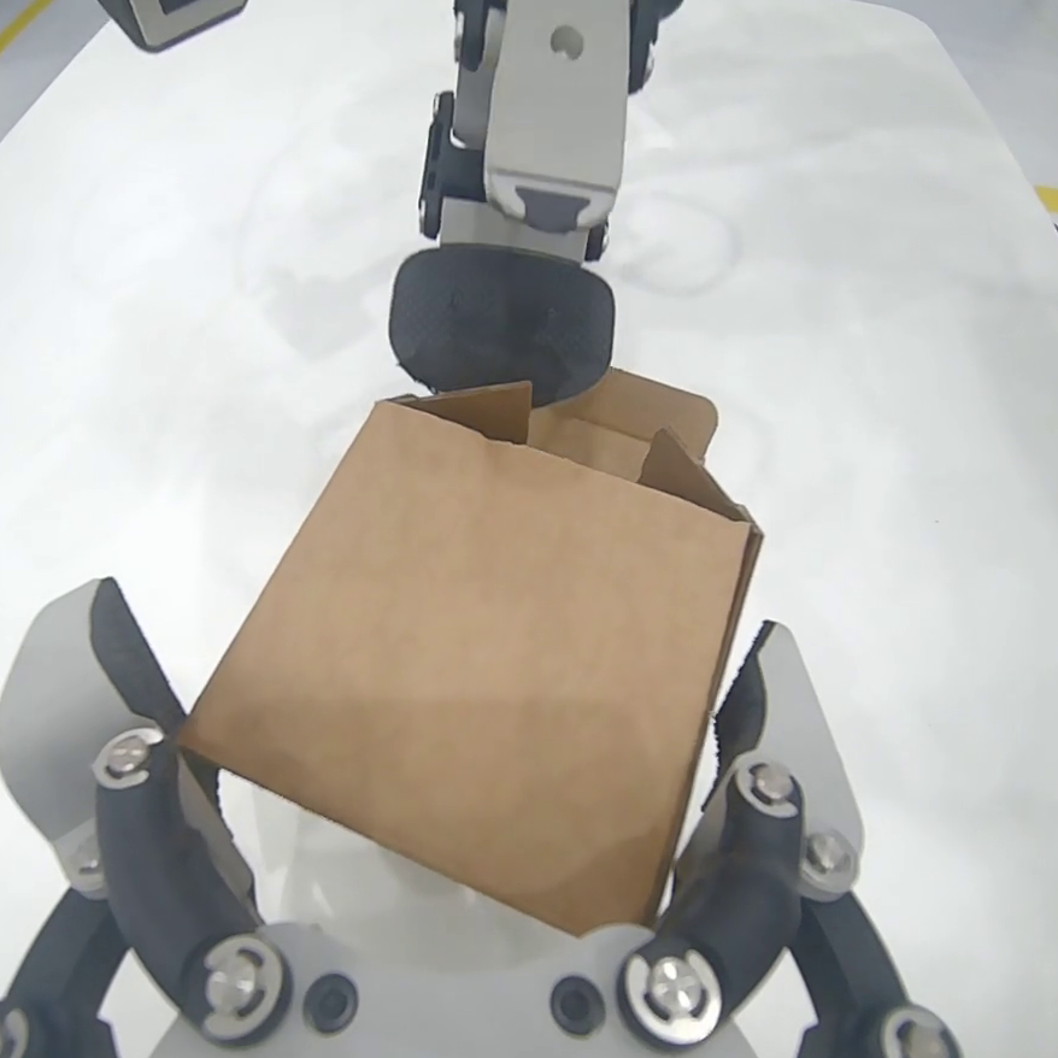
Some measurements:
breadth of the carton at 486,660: 8 centimetres
